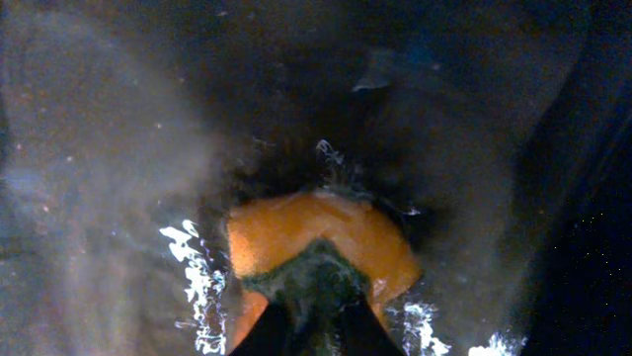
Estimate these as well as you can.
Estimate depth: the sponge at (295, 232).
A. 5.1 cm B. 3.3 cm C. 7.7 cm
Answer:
C.
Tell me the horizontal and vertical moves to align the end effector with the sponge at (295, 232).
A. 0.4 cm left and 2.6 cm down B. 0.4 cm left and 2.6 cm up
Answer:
B.
